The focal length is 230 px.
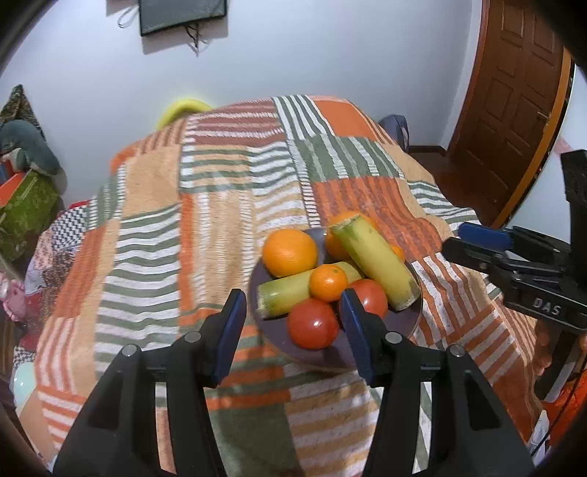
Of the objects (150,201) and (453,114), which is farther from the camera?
(453,114)

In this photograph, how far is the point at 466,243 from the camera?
4.96 inches

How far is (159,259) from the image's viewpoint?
10.92 inches

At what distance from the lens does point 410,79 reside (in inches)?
44.70

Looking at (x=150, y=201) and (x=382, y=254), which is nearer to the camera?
(x=382, y=254)

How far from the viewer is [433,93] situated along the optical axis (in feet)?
4.136

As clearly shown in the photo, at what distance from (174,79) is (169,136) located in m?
0.784

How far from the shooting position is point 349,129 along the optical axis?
0.453 meters

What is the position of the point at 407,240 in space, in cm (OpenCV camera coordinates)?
(15.8, 0.6, 28.7)

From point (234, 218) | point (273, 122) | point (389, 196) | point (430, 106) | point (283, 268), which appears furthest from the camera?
point (430, 106)

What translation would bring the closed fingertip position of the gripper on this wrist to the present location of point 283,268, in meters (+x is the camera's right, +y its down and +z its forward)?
(-0.011, -0.002, 0.098)

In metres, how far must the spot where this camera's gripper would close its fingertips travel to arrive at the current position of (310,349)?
0.086

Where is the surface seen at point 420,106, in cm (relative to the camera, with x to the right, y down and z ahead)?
(99.2, -101.7, 134.6)

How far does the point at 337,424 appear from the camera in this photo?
5.91 inches

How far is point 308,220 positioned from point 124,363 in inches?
11.31

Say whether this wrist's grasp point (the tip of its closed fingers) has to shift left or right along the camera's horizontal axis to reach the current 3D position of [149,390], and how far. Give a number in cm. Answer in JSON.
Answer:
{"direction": "left", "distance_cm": 5.3}

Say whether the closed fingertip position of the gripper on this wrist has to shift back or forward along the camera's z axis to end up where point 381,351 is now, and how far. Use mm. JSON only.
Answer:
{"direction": "back", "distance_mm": 63}

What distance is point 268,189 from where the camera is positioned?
1.174 ft

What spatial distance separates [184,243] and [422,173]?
0.484 metres

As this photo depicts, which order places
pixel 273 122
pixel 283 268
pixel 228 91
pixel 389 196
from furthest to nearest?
pixel 228 91
pixel 273 122
pixel 389 196
pixel 283 268

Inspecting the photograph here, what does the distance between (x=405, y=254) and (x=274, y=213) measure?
192 mm

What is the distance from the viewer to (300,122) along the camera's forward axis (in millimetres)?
448

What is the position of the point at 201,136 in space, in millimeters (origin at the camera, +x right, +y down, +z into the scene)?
(-172, -186, 365)

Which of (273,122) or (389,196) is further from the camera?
(273,122)

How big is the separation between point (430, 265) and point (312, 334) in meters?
0.191

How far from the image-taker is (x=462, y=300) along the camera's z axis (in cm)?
22.4

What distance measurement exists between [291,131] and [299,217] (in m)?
0.212
